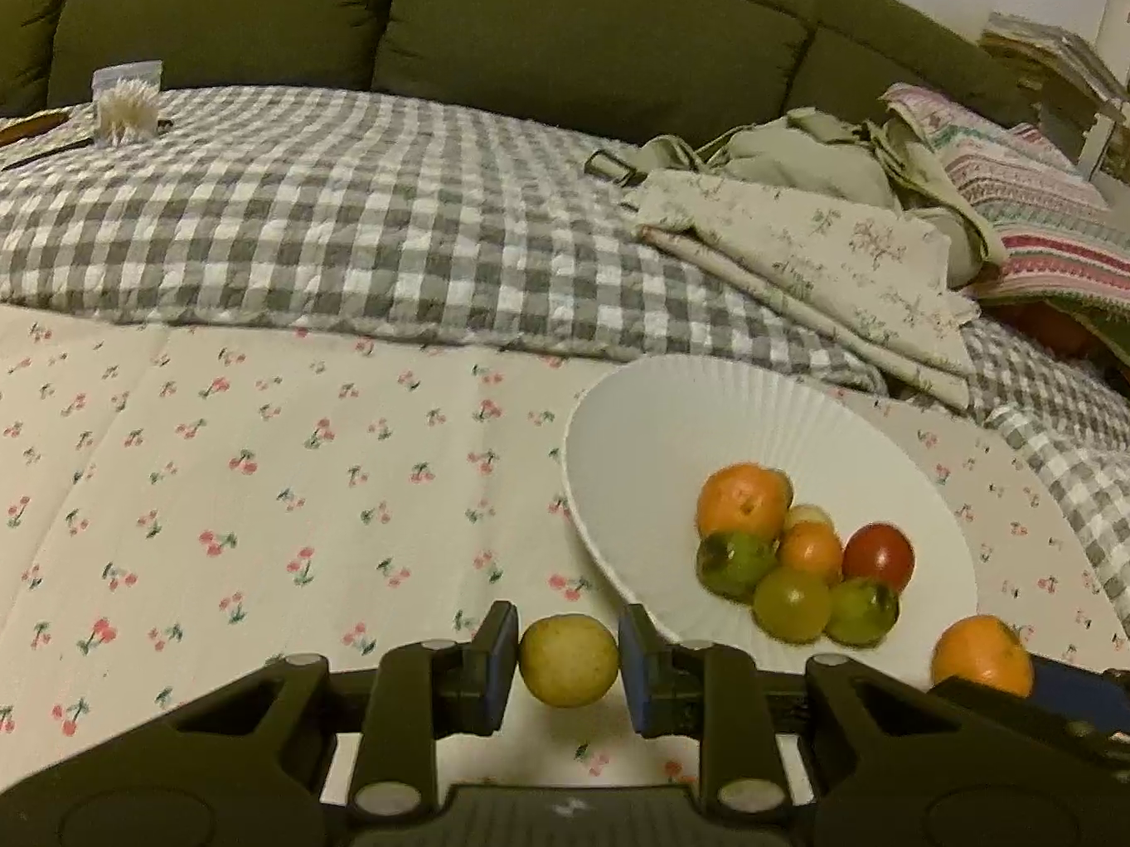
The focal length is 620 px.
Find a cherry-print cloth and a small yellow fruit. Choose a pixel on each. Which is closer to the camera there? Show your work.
Cherry-print cloth: pixel (146, 510), depth: about 22.8 cm
Small yellow fruit: pixel (569, 653), depth: about 14.0 cm
Compare the depths: 14.0 < 22.8
Answer: small yellow fruit
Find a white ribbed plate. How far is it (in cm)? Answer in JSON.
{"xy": [657, 425], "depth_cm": 30.7}
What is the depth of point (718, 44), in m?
0.69
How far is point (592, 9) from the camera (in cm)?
66.6
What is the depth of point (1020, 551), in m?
0.32
